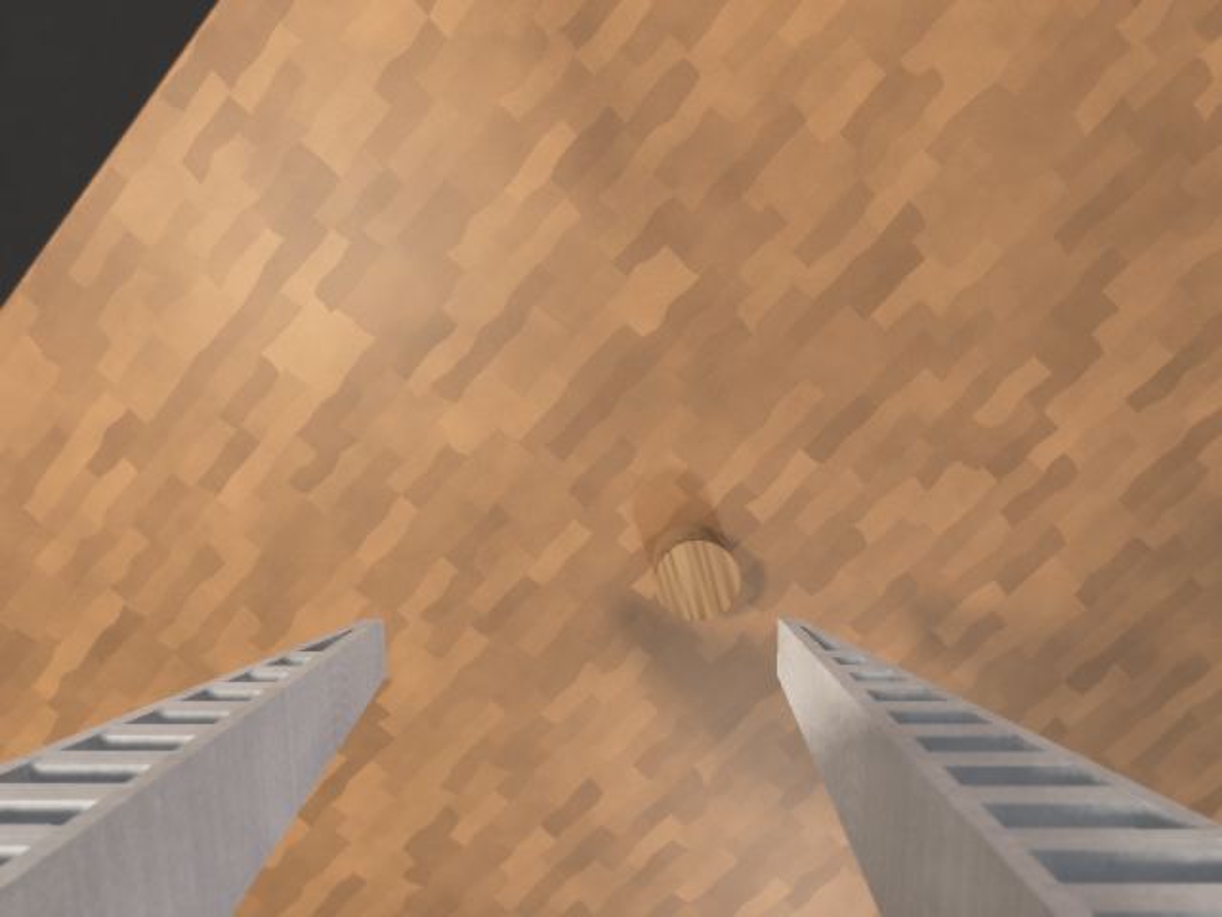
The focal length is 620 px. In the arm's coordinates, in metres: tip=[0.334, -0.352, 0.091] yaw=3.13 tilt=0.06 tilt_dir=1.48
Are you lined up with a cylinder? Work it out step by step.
Cylinder: pixel (694, 572)
Where the gripper would land: (597, 525)
Error right in the picture ≈ 0.034 m
Error up in the picture ≈ -0.011 m
Picture right, in the arm's axes = (cos(yaw), sin(yaw)) = (cos(3.13), sin(3.13)) = (-1.000, 0.012)
Picture up, in the arm's axes = (-sin(yaw), cos(yaw)) = (-0.012, -1.000)
Move = error right · picture right + error up · picture up = 0.034 · (-1.000, 0.012) + (-0.011) · (-0.012, -1.000) = (-0.034, 0.011) m
Target = tip + move = (0.334, -0.352) + (-0.034, 0.011) = (0.300, -0.341) m
Length of the move = √((-0.034)² + 0.011²) = 0.036 m
Lined up (within 0.02 m)? 0.036 ≥ 0.02, so no
